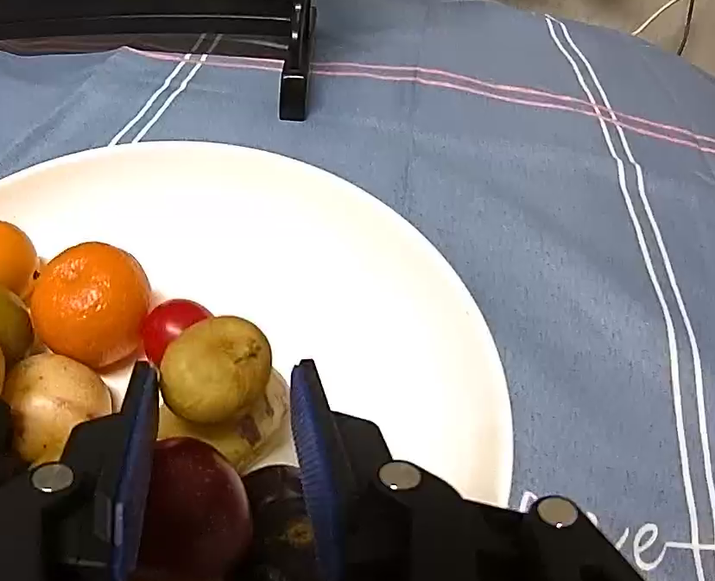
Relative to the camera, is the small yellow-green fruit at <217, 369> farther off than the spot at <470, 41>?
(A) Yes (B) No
(B) No
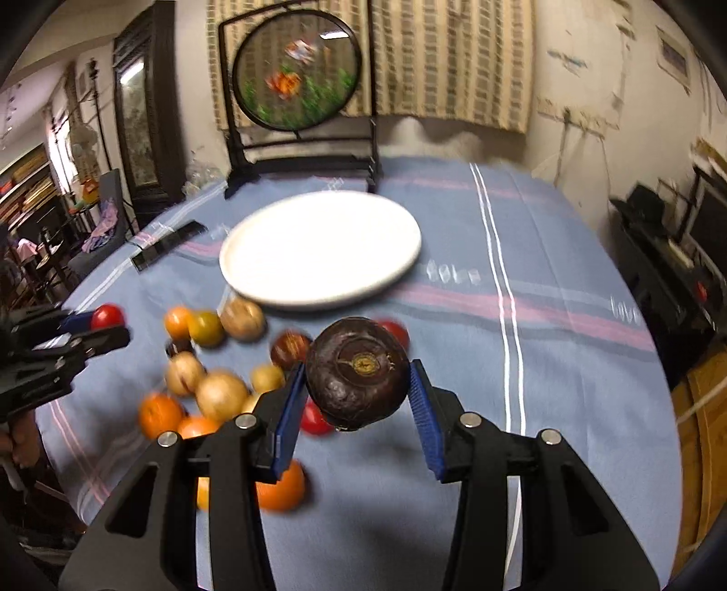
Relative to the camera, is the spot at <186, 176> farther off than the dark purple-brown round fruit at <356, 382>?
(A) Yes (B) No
(A) Yes
